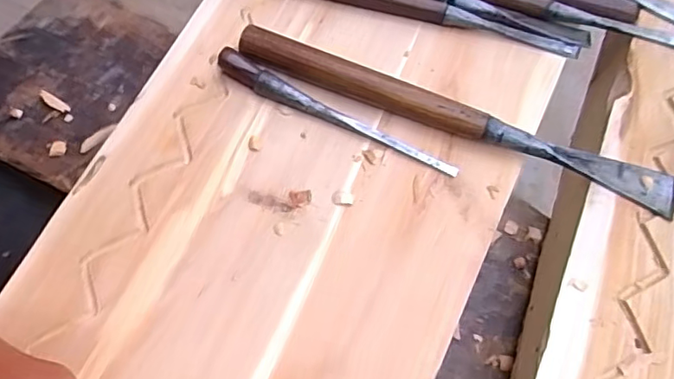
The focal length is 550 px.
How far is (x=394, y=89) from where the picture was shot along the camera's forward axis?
305mm

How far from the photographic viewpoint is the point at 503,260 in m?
0.348

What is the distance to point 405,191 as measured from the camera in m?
0.298

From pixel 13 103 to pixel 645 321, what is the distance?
407 millimetres

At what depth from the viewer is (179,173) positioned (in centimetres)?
29.1

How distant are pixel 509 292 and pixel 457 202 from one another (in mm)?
81

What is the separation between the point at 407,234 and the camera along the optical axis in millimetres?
289

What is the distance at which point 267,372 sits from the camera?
25.1cm

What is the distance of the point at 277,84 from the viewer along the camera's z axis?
1.010 ft

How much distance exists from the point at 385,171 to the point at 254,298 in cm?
9.7

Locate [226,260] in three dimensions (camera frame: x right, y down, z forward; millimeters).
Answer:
(-54, 35, 273)

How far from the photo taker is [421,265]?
27.9 centimetres

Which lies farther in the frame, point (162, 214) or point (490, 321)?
point (490, 321)

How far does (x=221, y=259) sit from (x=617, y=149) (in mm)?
223

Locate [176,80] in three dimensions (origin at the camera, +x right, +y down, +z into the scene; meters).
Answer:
(-0.092, -0.063, 0.321)

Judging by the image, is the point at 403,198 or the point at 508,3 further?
the point at 508,3

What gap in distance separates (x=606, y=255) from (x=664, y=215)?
42 mm

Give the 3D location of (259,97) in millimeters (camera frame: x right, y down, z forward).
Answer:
(-44, -53, 317)

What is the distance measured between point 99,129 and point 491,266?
0.890ft

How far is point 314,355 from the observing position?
254 mm

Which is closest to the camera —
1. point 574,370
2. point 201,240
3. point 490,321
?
point 574,370

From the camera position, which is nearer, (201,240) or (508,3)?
(201,240)

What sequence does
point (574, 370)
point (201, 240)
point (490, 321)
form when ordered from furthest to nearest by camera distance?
point (490, 321)
point (201, 240)
point (574, 370)
